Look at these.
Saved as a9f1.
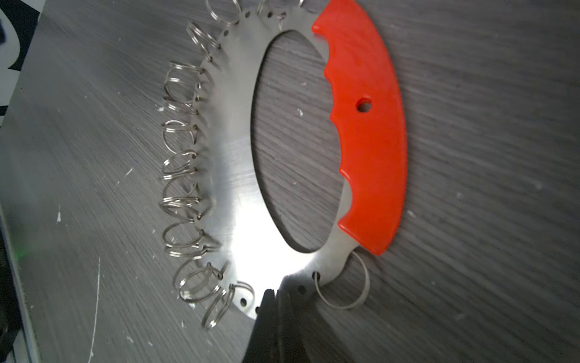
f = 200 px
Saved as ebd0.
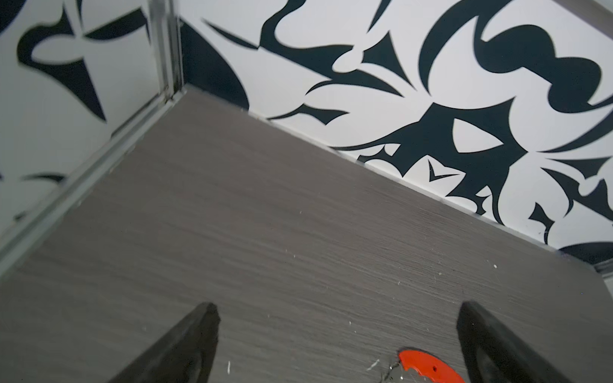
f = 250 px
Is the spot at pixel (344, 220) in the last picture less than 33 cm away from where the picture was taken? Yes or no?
No
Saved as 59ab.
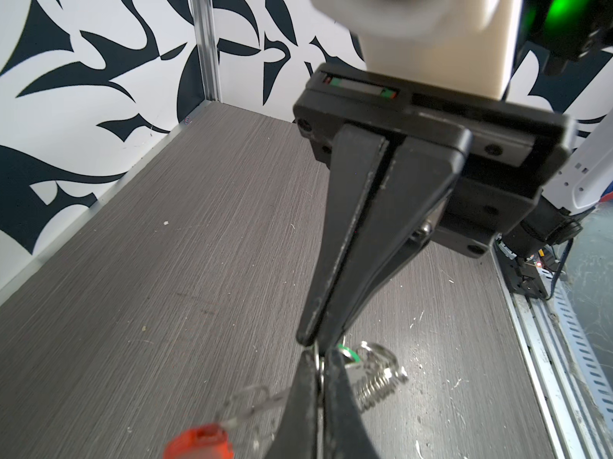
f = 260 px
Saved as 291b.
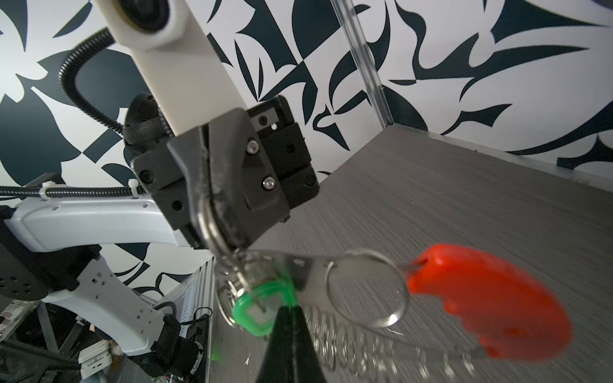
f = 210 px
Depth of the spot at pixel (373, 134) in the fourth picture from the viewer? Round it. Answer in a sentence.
The spot at pixel (373, 134) in the fourth picture has a depth from the camera of 72 cm.
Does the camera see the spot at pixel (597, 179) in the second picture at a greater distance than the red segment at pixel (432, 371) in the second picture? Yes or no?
Yes
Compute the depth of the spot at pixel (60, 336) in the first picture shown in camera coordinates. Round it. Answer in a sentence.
The distance between the camera and the spot at pixel (60, 336) in the first picture shown comes out to 19 cm.
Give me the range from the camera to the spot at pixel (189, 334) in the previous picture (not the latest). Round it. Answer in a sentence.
Looking through the camera, the spot at pixel (189, 334) in the previous picture (not the latest) is about 34 cm away.
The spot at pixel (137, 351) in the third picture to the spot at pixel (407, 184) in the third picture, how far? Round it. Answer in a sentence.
A string stretched from the spot at pixel (137, 351) in the third picture to the spot at pixel (407, 184) in the third picture would measure 37 cm.
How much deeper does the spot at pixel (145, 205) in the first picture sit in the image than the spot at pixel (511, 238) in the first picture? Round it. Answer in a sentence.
From the viewpoint, the spot at pixel (145, 205) in the first picture is farther than the spot at pixel (511, 238) in the first picture by approximately 9 cm.
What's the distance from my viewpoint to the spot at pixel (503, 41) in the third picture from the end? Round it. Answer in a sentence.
Looking through the camera, the spot at pixel (503, 41) in the third picture from the end is about 34 cm away.
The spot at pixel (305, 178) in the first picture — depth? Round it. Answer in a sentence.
The distance between the camera and the spot at pixel (305, 178) in the first picture comes out to 10 cm.
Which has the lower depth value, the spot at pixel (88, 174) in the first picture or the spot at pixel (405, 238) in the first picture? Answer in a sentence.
Of the spot at pixel (88, 174) in the first picture and the spot at pixel (405, 238) in the first picture, the camera is closer to the spot at pixel (405, 238) in the first picture.
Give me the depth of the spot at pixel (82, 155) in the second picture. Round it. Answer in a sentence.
The distance between the lens and the spot at pixel (82, 155) in the second picture is 41 cm.
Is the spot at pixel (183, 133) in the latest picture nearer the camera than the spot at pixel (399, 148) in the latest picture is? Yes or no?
Yes
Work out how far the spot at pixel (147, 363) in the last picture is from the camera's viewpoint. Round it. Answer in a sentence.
The spot at pixel (147, 363) in the last picture has a depth from the camera of 41 cm.
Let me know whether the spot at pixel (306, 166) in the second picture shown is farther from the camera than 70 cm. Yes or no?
No
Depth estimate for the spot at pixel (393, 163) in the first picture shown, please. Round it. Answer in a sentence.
The range from the camera to the spot at pixel (393, 163) in the first picture shown is 8 cm.
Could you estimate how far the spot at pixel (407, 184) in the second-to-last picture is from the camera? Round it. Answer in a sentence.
Looking through the camera, the spot at pixel (407, 184) in the second-to-last picture is about 8 cm away.
